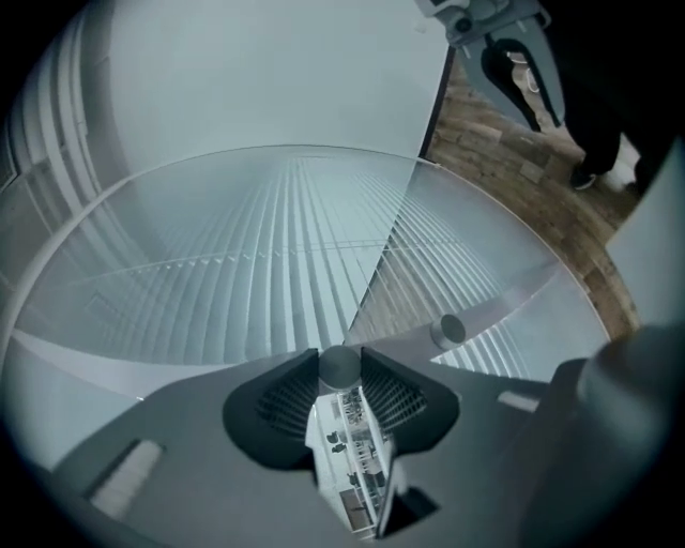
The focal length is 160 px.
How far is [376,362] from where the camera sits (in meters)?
0.083

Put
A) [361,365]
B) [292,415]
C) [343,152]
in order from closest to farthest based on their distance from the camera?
1. [292,415]
2. [361,365]
3. [343,152]

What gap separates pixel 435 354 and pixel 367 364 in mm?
74

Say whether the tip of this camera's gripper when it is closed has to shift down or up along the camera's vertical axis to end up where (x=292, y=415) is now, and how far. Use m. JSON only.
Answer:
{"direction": "down", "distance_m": 0.021}

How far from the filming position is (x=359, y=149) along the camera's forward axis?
81.2 cm

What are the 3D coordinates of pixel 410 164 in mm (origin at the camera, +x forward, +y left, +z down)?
(817, -407, -646)

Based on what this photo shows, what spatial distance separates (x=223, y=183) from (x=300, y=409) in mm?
616

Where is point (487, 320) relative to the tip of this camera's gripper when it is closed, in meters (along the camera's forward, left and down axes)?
(0.037, -0.161, 0.003)

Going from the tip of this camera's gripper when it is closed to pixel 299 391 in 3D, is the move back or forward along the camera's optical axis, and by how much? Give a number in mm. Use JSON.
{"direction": "back", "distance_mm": 37}

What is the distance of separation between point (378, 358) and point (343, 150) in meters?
0.978

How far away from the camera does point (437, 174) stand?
767 mm

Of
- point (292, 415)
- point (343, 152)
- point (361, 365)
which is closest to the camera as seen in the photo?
point (292, 415)

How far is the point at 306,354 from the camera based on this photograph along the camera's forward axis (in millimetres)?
90

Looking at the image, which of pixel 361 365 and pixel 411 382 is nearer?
pixel 411 382

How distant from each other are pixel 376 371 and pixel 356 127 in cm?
108.2

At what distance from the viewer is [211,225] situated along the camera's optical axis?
0.902 ft

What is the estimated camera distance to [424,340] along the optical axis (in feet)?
0.437

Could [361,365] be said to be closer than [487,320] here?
Yes

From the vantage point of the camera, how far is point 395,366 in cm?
7.1

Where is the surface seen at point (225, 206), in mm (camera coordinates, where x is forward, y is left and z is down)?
(328, 285, -162)

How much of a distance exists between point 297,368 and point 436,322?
134 mm

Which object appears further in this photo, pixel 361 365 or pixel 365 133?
pixel 365 133

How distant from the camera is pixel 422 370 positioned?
0.201 ft

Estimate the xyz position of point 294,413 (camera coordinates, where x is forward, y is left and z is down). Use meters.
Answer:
(0.068, 0.025, 0.076)

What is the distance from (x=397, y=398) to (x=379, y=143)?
114.0 centimetres

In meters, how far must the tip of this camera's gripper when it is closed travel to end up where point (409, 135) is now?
1.235

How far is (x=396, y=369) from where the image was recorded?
0.067 metres
